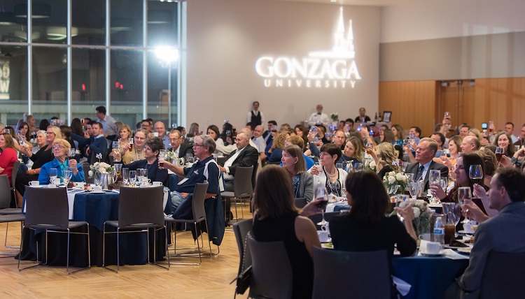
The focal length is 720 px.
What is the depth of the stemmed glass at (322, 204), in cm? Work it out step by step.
Edge pixels: (319, 183), (324, 225)
True span ≈ 28.5 cm
Span in pixels = √((324 − 319)² + (225 − 183)²) = 42 px
Distance from the camera = focal length × true span / span in pixels = 720 × 28.5 / 42 = 488.6 cm
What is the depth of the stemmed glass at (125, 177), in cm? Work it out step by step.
Edge pixels: (125, 167), (125, 186)
True span ≈ 19.5 cm
Span in pixels = 186 − 167 = 19 px
Distance from the camera = focal length × true span / span in pixels = 720 × 19.5 / 19 = 738.9 cm
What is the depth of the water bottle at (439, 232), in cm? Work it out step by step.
Edge pixels: (442, 214), (441, 246)
True span ≈ 20.5 cm
Span in pixels = √((442 − 441)² + (246 − 214)²) = 32 px
Distance from the camera = focal length × true span / span in pixels = 720 × 20.5 / 32 = 461.2 cm
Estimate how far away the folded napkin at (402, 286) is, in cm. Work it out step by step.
Edge pixels: (392, 276), (411, 287)
True span ≈ 12.7 cm
Span in pixels = √((411 − 392)² + (287 − 276)²) = 22 px
Distance from the camera = focal length × true span / span in pixels = 720 × 12.7 / 22 = 415.6 cm
